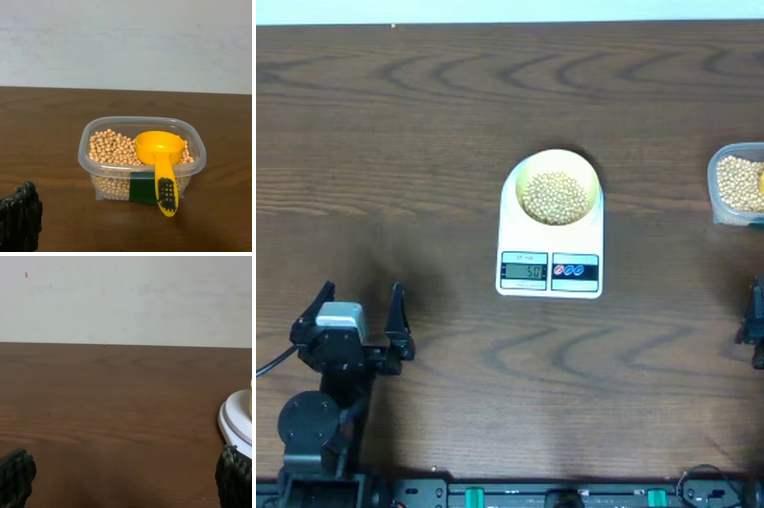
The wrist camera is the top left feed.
Work out how much farther point 59,92 lies from the camera than point 249,127 does. Answer: approximately 137 mm
If I drew a straight line from point 59,92 to point 164,169, how long would it be? Answer: approximately 435 mm
please estimate depth for point 128,219 Answer: approximately 284 mm
How far does point 128,219 sit from point 249,127? Answer: approximately 339 mm
